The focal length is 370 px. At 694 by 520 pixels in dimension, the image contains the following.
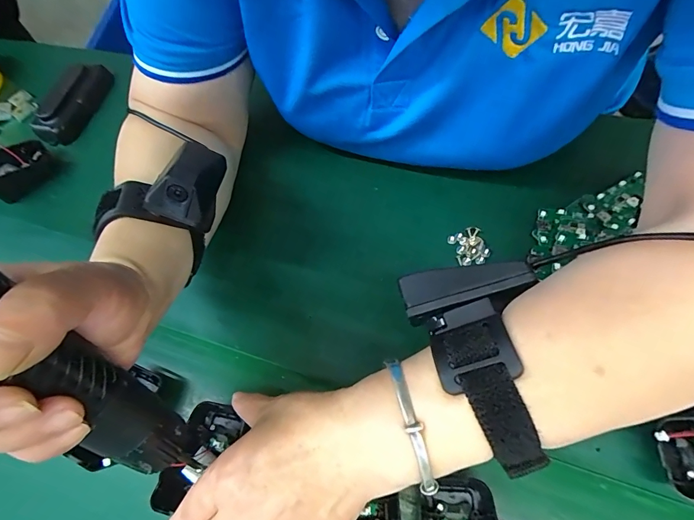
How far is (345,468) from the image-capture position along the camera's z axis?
0.177m

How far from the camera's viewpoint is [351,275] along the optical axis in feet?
1.029

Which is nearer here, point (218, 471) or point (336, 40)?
point (218, 471)

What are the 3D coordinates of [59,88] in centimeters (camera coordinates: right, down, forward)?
(-31.5, -18.7, 39.6)

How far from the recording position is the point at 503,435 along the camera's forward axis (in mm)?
160

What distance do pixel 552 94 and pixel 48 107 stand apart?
1.545 feet

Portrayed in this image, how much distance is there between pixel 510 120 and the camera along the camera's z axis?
0.251m

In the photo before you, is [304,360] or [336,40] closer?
[336,40]

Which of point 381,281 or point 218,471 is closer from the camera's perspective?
point 218,471

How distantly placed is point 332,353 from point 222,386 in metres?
0.092

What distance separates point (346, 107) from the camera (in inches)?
10.90

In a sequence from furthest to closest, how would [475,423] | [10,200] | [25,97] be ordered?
[25,97]
[10,200]
[475,423]

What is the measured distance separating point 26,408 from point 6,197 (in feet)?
1.112

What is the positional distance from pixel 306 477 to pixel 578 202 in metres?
0.283

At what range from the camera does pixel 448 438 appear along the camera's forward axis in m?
0.168

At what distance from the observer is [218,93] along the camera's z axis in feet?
0.961

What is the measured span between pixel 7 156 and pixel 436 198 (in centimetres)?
42.4

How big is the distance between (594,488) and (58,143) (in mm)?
568

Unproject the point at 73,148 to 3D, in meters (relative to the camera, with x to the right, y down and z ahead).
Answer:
(-0.299, -0.121, 0.394)

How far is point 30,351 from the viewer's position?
0.112 m

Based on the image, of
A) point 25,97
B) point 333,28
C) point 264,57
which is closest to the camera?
point 333,28

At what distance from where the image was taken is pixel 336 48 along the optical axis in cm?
24.2

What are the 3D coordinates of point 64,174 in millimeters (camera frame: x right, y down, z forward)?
(-300, -91, 381)
